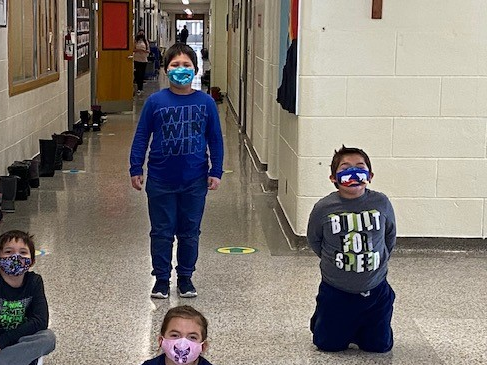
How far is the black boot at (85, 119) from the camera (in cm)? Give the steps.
Edges: (85, 110), (85, 131)
True size ≈ 30.5 cm
Apparent size = 131 - 110 = 21 px
Focal length ≈ 1110 px
Distance from the camera = focal length × true size / apparent size = 1110 × 30.5 / 21 = 1612.1 cm
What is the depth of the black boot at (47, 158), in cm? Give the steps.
Edges: (48, 138), (48, 177)
True size ≈ 37.1 cm
Apparent size = 177 - 138 = 39 px
Distance from the camera = focal length × true size / apparent size = 1110 × 37.1 / 39 = 1055.9 cm
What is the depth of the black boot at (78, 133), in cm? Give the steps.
Edges: (73, 123), (82, 143)
True size ≈ 28.2 cm
Apparent size = √((82 - 73)² + (143 - 123)²) = 22 px
Distance from the camera = focal length × true size / apparent size = 1110 × 28.2 / 22 = 1422.8 cm
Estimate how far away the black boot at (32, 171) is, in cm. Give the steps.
Edges: (32, 158), (38, 187)
True size ≈ 26.2 cm
Apparent size = √((38 - 32)² + (187 - 158)²) = 30 px
Distance from the camera = focal length × true size / apparent size = 1110 × 26.2 / 30 = 969.4 cm
